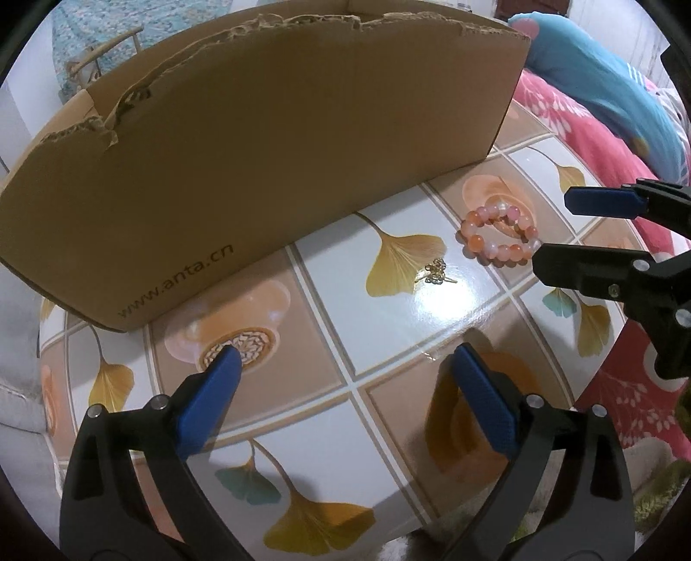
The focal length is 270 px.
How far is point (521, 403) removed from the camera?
0.210ft

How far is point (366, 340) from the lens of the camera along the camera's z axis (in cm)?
11.9

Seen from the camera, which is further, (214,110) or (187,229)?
(187,229)

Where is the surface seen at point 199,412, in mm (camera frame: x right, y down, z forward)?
(-50, 46, 71)

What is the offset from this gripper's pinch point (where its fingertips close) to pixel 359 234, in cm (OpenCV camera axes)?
(0.6, -5.8, 1.6)

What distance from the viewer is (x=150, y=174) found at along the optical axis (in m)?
0.06

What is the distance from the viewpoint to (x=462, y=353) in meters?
0.10

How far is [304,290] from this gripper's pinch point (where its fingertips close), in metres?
0.04

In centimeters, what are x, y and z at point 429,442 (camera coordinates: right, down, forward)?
(3.6, 7.3, 9.5)

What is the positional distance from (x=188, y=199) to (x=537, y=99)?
419mm

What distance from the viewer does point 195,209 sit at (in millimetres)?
87

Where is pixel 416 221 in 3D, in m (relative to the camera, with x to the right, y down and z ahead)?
(0.040, -0.032, 0.151)

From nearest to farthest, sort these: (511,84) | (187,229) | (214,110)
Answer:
(214,110) → (187,229) → (511,84)

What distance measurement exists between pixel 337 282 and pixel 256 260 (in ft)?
0.15

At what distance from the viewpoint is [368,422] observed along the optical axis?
0.10 metres

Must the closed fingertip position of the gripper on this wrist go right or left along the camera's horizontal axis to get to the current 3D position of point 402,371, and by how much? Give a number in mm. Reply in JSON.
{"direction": "right", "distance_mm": 25}

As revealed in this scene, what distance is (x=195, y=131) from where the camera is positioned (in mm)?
62

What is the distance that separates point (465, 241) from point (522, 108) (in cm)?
22.9

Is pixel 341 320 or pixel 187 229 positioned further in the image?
pixel 341 320

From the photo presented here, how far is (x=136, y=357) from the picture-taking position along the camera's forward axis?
111 millimetres

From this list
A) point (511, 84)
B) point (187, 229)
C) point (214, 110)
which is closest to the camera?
point (214, 110)

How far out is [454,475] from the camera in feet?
0.28

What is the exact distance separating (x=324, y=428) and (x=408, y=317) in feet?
0.21

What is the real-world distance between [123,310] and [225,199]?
0.272 feet

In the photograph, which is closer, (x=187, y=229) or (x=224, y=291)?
(x=187, y=229)

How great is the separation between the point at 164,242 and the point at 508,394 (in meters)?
0.14

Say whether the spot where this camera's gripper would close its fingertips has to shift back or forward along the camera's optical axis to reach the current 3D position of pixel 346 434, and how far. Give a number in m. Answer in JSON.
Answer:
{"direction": "back", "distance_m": 0.032}
